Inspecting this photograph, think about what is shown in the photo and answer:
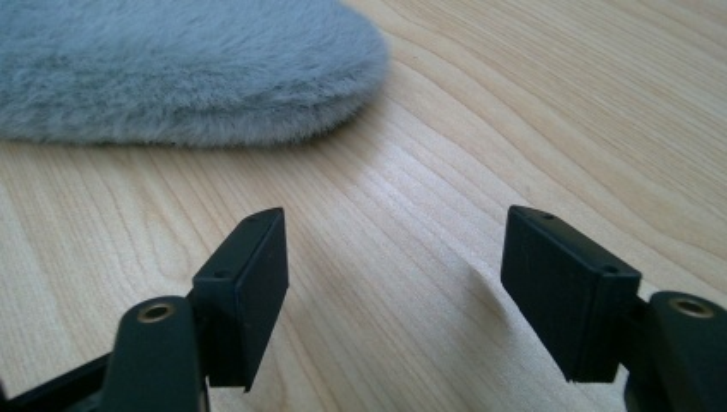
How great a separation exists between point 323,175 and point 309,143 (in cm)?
1.6

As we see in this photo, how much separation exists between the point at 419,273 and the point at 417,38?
0.11 metres

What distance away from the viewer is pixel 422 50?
16.3 centimetres

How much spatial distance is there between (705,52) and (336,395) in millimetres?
202

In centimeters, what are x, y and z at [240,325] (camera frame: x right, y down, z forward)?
(-2.1, 2.1, 6.4)

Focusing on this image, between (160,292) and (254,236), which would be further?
(160,292)

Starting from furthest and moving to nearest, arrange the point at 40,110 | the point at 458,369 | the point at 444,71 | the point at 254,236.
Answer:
the point at 444,71 > the point at 40,110 > the point at 458,369 > the point at 254,236

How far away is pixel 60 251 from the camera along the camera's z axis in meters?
0.12

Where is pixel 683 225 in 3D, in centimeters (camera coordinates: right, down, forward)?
(10.5, 0.7, 12.1)

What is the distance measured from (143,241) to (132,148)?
4.1cm

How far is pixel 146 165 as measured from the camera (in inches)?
5.37

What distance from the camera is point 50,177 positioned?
134mm

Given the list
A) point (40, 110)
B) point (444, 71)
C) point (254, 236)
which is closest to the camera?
point (254, 236)

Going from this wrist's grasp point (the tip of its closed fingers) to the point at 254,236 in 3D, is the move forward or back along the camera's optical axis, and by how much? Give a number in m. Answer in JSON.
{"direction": "back", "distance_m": 0.034}

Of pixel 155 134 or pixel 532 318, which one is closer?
pixel 532 318

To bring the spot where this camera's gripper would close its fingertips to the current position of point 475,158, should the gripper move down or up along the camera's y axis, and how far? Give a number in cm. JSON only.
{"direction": "up", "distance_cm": 2.4}

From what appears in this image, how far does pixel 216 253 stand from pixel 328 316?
0.05 meters

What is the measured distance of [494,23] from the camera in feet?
0.56

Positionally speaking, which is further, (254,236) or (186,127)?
(186,127)

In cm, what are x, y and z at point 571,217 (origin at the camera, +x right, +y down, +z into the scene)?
(7.0, 0.4, 12.4)

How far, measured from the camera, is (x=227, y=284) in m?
0.06

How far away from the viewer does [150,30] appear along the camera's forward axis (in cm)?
12.0

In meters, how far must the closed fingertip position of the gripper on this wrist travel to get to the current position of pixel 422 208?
0.02

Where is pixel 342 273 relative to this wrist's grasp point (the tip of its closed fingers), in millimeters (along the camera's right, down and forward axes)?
(-15, 15, 4)

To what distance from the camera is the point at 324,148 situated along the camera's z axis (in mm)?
139

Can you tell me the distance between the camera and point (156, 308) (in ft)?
0.21

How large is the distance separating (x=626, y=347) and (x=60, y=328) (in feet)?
0.47
